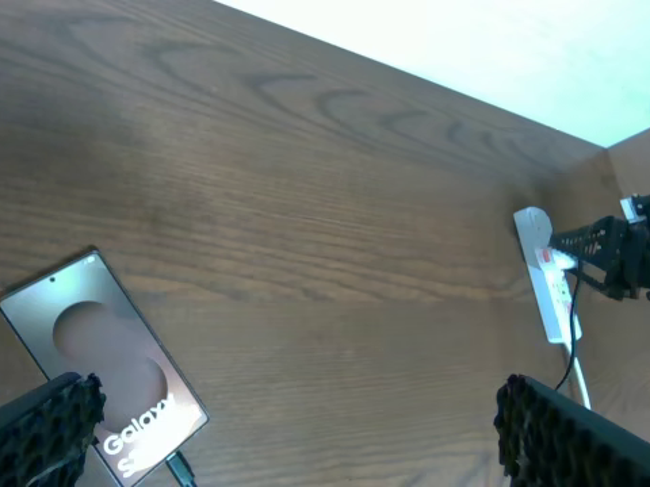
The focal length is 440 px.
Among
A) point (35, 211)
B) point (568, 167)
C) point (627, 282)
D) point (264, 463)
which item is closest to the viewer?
point (35, 211)

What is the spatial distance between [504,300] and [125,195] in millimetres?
513

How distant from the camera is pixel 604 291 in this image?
0.625m

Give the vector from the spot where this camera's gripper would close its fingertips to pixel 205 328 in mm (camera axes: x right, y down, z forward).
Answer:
(-98, 39, 280)

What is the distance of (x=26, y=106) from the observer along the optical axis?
1.135 feet

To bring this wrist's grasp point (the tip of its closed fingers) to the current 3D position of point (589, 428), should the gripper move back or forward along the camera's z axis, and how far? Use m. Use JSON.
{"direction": "back", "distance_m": 0.021}

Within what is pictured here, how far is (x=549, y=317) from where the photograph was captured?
65.8cm

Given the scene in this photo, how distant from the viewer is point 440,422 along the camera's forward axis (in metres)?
0.493

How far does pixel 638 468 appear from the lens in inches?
2.52

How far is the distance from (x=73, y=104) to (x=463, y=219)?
50.2 centimetres

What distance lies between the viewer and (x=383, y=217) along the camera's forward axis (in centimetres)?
54.6

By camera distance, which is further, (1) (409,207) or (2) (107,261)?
(1) (409,207)

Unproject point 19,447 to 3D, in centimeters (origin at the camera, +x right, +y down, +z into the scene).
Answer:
(-5.2, 3.5, 7.1)

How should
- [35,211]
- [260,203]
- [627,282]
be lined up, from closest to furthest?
[35,211]
[260,203]
[627,282]

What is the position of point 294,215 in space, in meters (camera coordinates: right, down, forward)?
(-0.033, -0.030, 0.469)

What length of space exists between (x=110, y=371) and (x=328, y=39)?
1.604 feet

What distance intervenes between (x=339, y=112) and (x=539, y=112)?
490mm

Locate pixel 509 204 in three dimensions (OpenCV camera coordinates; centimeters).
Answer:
(29.6, -6.2, 72.2)

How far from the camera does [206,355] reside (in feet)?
1.207

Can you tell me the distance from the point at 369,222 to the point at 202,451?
1.000ft

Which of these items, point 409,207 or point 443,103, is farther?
point 443,103

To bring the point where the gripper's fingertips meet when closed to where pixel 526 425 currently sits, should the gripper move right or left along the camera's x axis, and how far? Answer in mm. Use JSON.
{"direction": "right", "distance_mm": 48}

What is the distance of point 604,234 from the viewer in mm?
559

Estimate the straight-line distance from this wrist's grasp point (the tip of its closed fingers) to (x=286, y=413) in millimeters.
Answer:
322

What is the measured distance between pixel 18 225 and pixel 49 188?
0.124 ft

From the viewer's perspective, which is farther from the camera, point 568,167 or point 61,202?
point 568,167

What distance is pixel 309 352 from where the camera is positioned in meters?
0.426
